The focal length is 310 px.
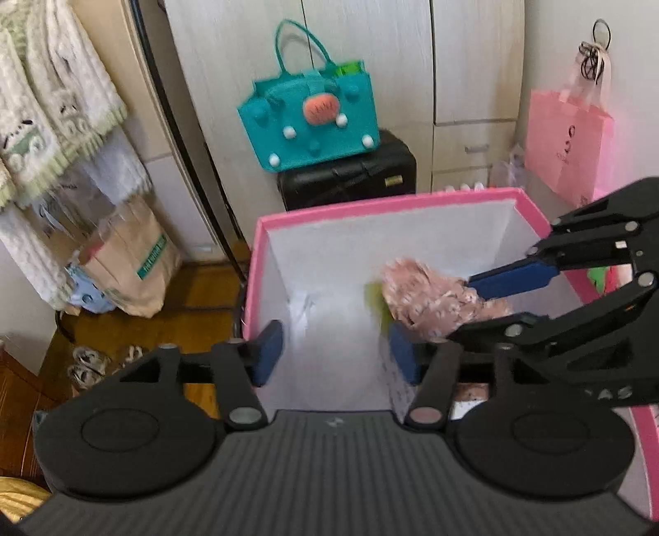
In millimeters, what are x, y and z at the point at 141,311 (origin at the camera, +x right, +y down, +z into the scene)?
(-673, 200, 914)

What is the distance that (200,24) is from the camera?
0.578 meters

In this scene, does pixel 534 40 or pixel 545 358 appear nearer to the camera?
pixel 545 358

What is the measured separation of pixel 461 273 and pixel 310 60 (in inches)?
28.20

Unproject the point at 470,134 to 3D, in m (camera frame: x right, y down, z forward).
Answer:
(0.475, -0.415, 0.929)

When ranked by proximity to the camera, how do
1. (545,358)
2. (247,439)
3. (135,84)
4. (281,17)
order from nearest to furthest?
(247,439)
(545,358)
(281,17)
(135,84)

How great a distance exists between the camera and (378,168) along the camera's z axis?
2.407ft

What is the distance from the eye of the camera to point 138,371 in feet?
0.239

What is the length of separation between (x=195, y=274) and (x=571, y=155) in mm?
1429

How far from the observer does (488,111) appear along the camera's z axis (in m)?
0.867

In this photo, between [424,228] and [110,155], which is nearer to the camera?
[424,228]

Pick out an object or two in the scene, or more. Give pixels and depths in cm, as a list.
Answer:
- pink-rimmed white cardboard box (371, 208): 21.5 cm

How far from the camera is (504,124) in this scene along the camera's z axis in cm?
90.3

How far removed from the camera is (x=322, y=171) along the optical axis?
72.7cm

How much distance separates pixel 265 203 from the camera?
1012 mm

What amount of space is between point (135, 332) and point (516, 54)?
177.5 centimetres

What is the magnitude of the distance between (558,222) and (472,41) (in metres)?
0.878

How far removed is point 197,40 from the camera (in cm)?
60.8
